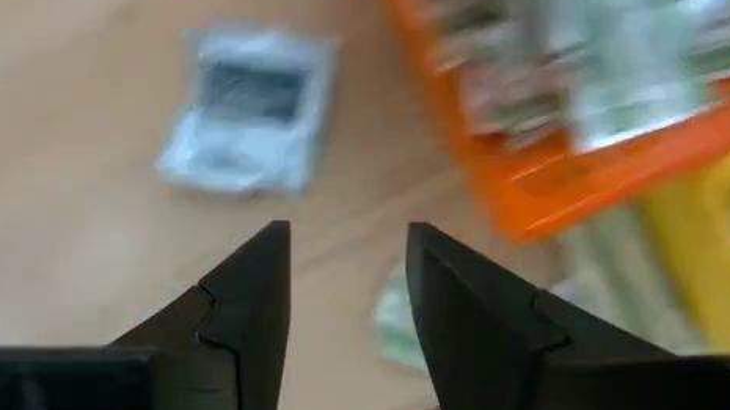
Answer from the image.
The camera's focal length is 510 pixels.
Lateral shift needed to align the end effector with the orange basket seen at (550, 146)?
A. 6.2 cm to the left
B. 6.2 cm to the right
B.
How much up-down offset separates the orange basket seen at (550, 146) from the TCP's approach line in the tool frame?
1.0 cm up
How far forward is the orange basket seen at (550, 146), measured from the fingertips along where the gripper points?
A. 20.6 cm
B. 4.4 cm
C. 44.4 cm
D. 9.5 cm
B.
